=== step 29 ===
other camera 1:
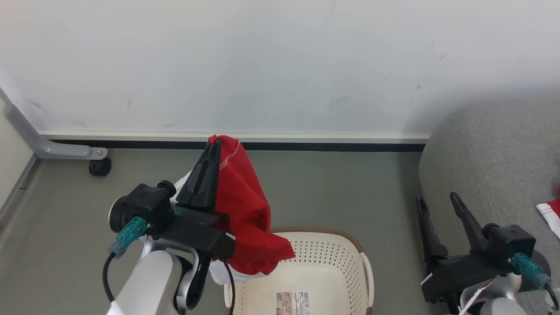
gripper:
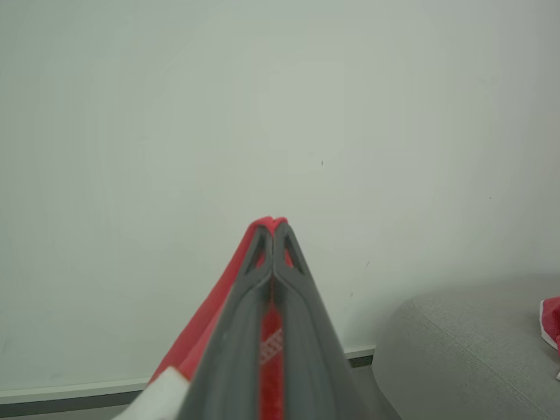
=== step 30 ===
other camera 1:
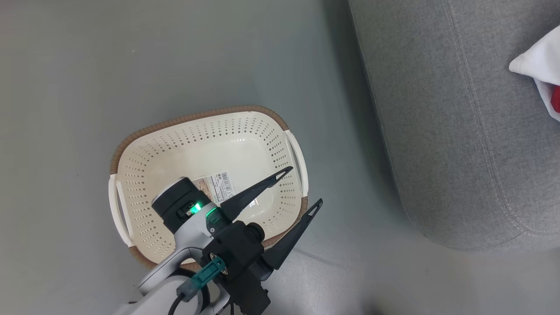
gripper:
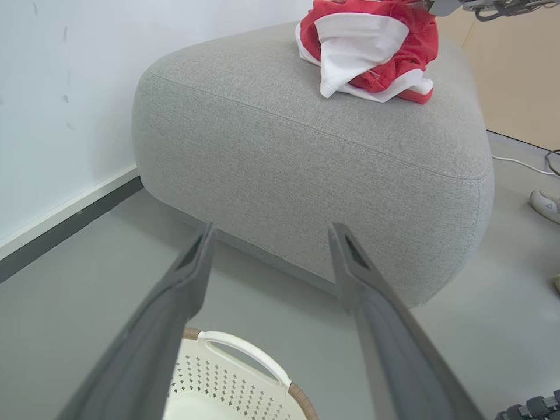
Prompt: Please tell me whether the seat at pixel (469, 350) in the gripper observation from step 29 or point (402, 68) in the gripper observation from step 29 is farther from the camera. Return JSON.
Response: {"estimate": "point (402, 68) in the gripper observation from step 29"}

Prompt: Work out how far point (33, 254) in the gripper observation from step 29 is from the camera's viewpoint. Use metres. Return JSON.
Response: {"estimate_m": 0.526}

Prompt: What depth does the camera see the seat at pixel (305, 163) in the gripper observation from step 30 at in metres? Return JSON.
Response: {"estimate_m": 0.365}

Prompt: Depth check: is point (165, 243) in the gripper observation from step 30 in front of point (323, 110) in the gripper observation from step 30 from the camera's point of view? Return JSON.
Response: {"estimate": false}

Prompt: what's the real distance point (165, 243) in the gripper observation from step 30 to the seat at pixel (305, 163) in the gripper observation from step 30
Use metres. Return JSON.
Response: {"estimate_m": 0.369}

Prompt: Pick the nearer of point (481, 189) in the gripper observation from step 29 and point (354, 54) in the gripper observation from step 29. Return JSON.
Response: {"estimate": "point (354, 54) in the gripper observation from step 29"}

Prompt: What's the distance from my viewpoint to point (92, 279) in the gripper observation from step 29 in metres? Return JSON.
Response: {"estimate_m": 0.571}

